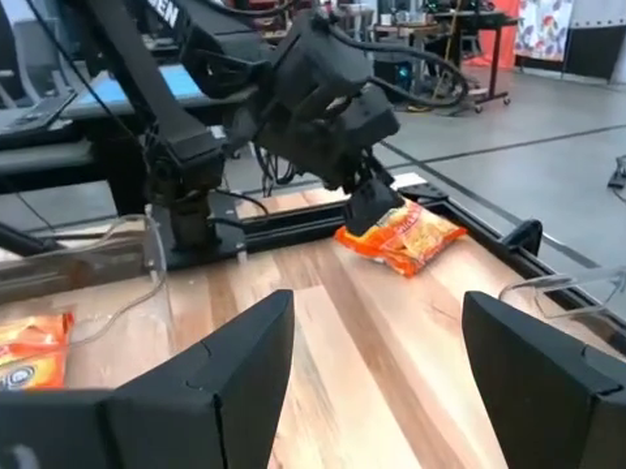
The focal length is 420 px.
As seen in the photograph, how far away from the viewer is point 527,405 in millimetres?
75

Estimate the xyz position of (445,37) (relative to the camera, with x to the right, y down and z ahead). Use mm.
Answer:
(1425, -2123, 4488)

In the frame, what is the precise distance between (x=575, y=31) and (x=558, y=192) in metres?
3.922

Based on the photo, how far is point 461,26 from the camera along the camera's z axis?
14.454ft

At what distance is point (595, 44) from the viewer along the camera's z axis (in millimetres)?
5063

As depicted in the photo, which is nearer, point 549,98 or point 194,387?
point 194,387

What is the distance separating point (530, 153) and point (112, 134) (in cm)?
319.2

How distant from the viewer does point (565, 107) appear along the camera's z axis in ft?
14.184

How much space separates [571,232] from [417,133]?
200.9cm

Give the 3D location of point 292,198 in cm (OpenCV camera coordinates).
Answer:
(-3.2, -5.9, 70.3)

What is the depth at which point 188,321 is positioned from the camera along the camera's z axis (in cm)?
46.4

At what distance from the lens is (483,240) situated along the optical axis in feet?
1.795

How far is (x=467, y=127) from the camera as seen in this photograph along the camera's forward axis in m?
3.930

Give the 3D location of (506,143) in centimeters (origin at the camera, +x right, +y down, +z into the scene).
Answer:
(160.4, -75.1, 342.6)

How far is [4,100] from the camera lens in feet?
9.947

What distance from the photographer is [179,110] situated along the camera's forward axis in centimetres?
49.3

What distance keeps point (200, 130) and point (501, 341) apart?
47.0 centimetres

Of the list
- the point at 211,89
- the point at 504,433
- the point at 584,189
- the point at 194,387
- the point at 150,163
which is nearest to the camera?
the point at 194,387

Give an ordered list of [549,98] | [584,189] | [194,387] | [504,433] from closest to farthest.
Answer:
1. [194,387]
2. [504,433]
3. [584,189]
4. [549,98]

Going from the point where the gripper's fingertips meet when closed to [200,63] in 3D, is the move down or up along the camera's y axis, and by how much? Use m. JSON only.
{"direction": "up", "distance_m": 0.178}

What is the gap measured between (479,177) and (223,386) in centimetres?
300.2

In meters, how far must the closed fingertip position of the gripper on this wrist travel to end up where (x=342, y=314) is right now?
0.350

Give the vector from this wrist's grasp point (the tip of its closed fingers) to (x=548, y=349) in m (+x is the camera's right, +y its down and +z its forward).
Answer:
(0.023, 0.001, -0.037)

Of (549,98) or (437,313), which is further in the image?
(549,98)

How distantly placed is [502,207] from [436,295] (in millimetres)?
2175

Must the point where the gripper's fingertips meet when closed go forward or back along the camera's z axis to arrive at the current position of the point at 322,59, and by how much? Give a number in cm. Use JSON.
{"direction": "forward", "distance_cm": 23.6}

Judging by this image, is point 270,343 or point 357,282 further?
point 357,282
